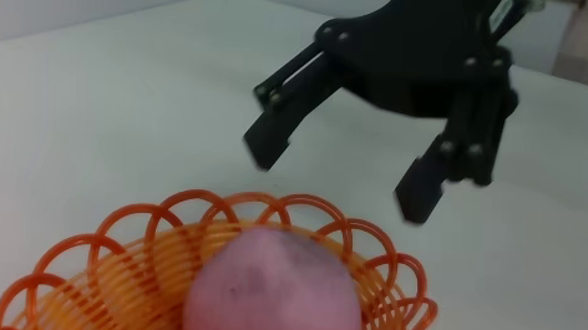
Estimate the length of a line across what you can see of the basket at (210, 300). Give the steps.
Real size ≈ 14.6 cm
Opposite edges: (0, 300), (431, 300)
Apparent size = 431 - 0 = 431 px
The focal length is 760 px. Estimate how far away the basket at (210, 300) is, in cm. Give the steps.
Distance from the camera = focal length × real size / apparent size = 760 × 14.6 / 431 = 25.7 cm
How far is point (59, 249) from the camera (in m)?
0.26
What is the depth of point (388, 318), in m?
0.28
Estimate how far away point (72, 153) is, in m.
0.43
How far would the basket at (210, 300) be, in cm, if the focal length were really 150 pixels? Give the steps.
Distance from the camera = focal length × real size / apparent size = 150 × 14.6 / 431 = 5.1 cm
